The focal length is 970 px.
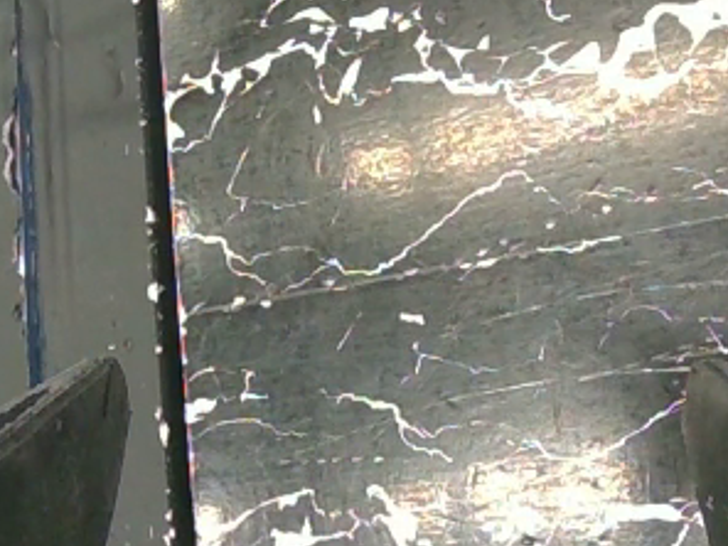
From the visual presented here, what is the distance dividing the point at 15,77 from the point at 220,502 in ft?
0.63

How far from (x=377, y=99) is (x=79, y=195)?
0.13 metres

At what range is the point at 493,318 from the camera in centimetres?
28.6

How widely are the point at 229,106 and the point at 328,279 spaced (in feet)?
0.25

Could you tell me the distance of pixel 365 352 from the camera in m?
0.31

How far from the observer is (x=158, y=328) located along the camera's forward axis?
346 millimetres

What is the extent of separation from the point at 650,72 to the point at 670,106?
0.01 m

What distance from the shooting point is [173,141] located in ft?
1.16

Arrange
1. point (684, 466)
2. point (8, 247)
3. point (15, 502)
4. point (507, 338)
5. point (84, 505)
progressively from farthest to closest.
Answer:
point (8, 247), point (507, 338), point (684, 466), point (84, 505), point (15, 502)

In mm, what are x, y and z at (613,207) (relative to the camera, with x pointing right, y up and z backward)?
(71, 19, -271)

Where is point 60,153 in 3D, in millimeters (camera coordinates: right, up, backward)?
(-117, 46, -376)

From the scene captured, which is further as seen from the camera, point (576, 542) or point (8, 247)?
point (8, 247)

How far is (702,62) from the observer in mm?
263

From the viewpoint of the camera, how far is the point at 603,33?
0.910 feet

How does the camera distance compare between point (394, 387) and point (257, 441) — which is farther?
point (257, 441)

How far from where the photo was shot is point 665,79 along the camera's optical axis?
267 mm

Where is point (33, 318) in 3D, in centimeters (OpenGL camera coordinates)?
(-12.6, -1.7, -37.4)

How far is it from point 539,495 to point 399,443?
4.7 cm

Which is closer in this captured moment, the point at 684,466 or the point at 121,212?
the point at 684,466

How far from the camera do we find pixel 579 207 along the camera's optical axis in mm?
276

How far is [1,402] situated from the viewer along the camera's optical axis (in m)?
0.38

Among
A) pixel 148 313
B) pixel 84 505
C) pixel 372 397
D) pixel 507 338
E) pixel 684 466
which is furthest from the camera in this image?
pixel 148 313

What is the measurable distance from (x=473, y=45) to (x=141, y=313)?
151mm
